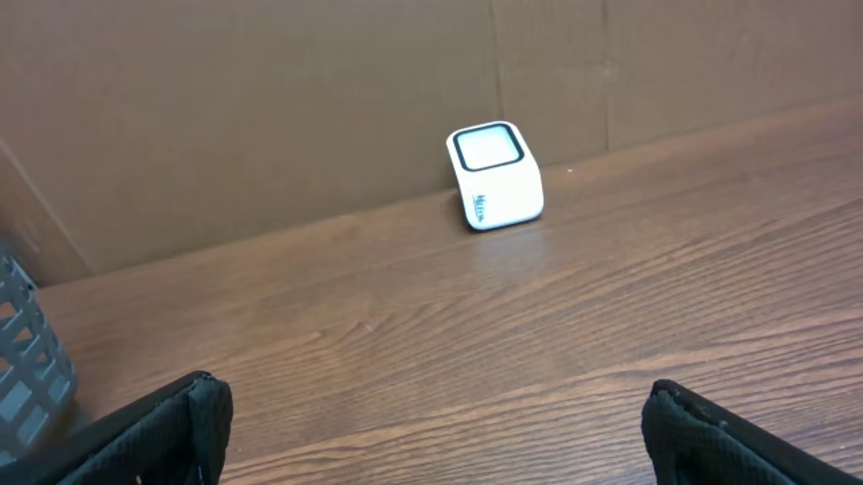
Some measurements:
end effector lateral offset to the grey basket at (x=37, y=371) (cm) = left 27.8
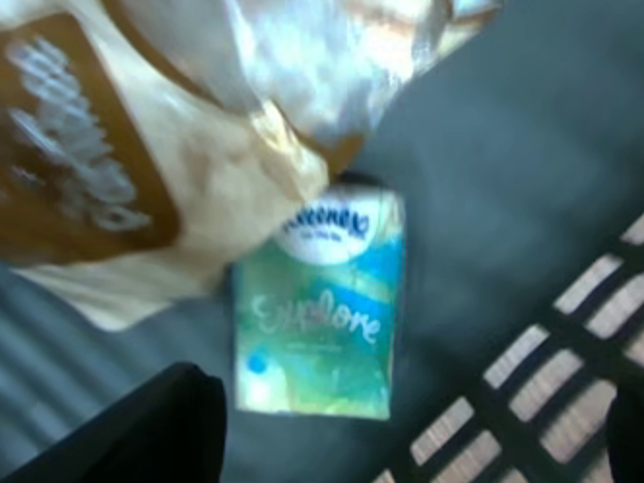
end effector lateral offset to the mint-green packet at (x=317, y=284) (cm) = left 3.1
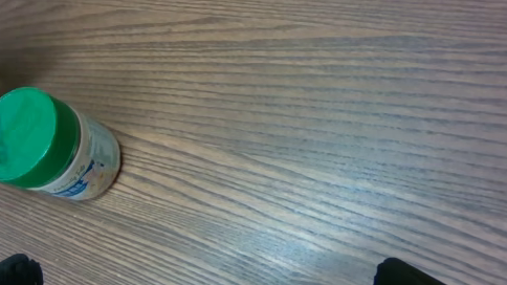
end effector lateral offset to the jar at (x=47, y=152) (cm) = left 10.6
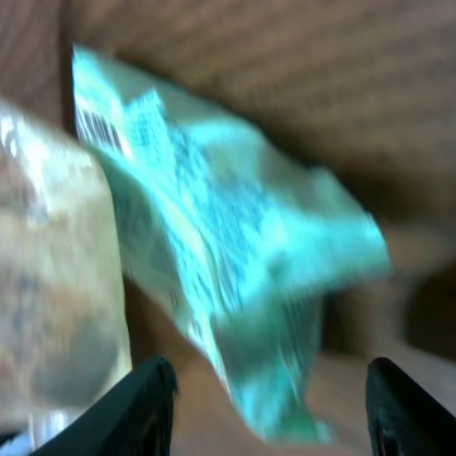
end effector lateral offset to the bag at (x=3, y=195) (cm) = left 8.7
